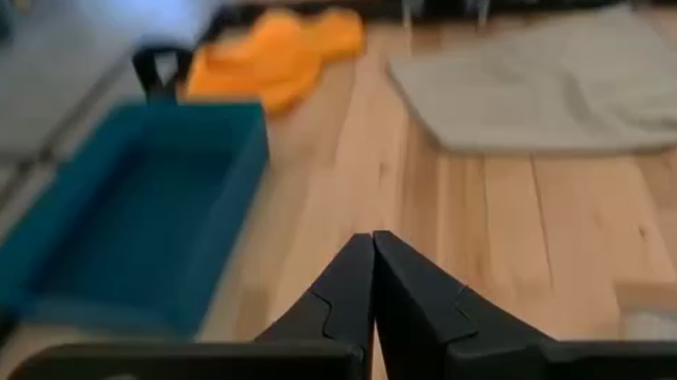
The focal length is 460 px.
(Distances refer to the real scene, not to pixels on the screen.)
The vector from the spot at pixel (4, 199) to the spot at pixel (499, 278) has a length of 82.3 in.
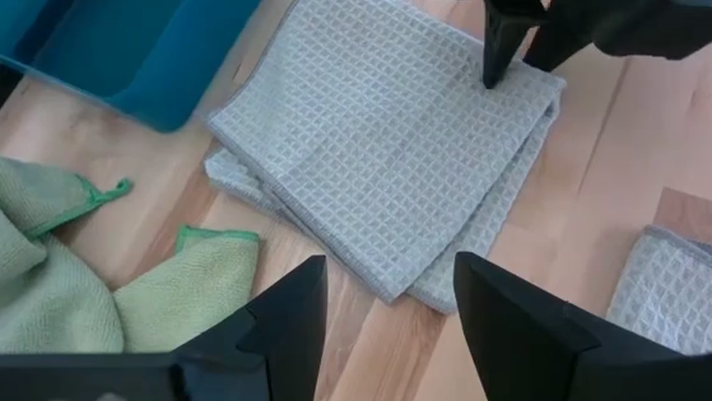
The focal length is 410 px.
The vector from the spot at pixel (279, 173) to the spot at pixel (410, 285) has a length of 4.3 in.
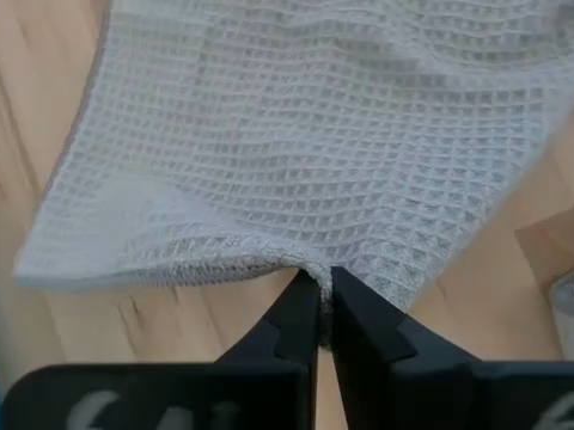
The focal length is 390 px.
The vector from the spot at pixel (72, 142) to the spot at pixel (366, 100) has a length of 6.5 in.
